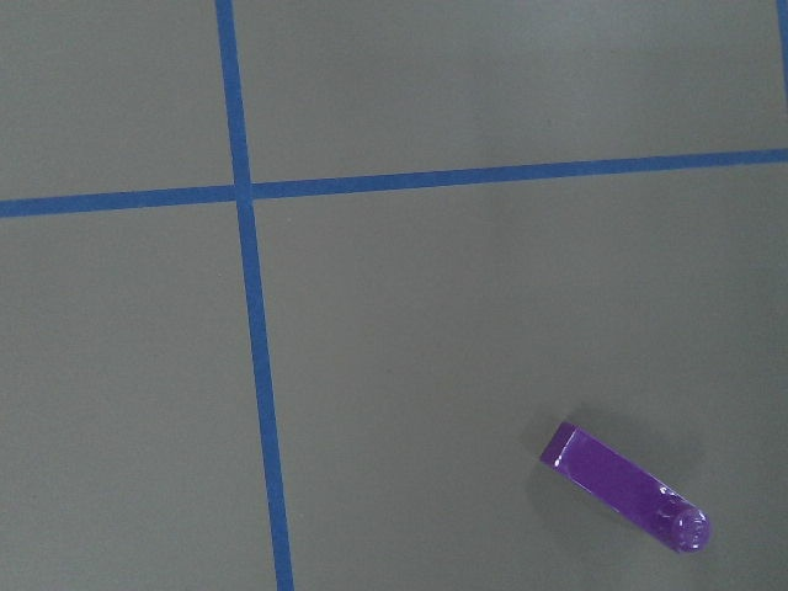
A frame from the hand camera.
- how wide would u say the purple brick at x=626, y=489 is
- Roughly 3 cm
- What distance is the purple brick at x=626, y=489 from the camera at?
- Roughly 36 cm
